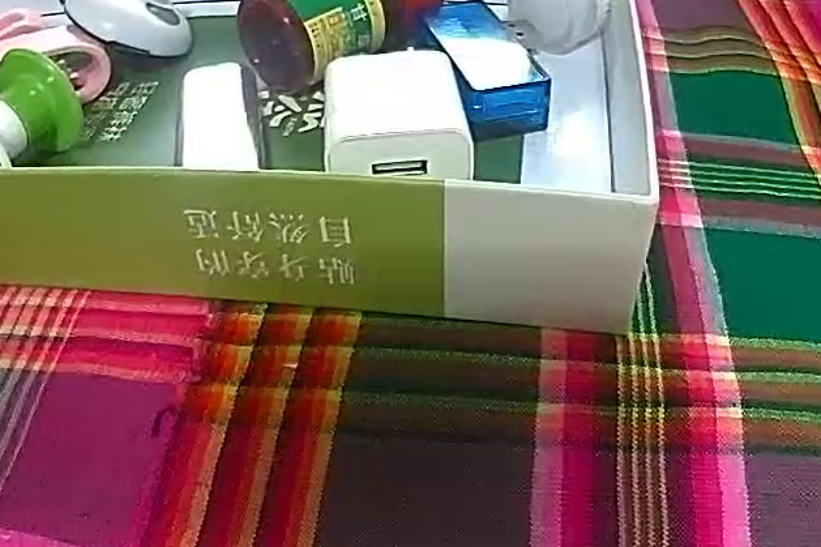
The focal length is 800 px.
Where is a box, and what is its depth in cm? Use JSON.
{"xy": [535, 252], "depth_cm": 14.4}
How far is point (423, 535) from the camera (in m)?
0.133
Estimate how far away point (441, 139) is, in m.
0.170
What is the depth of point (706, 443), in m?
0.144
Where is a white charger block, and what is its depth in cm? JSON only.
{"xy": [390, 110], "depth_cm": 17.3}
